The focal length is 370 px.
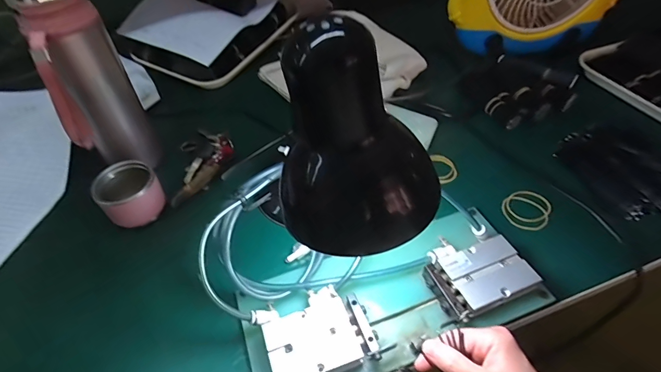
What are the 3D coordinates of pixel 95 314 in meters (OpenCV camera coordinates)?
(-0.290, 0.157, 0.445)

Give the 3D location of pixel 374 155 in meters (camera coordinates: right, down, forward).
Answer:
(0.027, -0.019, 0.231)

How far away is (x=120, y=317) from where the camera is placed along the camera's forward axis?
0.463 meters

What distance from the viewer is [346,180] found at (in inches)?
8.96

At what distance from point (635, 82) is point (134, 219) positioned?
28.43 inches

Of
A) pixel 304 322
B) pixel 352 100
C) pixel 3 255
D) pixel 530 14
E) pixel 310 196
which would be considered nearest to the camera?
pixel 352 100

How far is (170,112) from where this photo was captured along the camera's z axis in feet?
1.923

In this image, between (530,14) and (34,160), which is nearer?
(34,160)

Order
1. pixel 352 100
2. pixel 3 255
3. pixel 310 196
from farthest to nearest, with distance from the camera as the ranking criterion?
pixel 3 255 > pixel 310 196 > pixel 352 100

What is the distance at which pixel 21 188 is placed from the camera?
1.563 ft

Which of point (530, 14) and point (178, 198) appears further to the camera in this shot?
point (530, 14)

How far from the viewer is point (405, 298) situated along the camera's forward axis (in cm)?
37.2

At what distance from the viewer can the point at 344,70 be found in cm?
19.5

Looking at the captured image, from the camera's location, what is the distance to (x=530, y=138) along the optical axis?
0.505 meters

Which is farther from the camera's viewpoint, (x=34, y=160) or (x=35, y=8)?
(x=34, y=160)

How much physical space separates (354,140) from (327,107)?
0.088 ft

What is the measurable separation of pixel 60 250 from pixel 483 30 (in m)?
0.696

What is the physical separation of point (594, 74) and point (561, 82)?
5.2 centimetres

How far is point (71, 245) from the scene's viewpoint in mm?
450

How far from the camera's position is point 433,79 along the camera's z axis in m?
0.627

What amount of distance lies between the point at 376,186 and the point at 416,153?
0.121 ft

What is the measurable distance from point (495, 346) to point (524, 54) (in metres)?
0.497

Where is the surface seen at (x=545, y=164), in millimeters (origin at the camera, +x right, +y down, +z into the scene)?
(270, -29, 482)
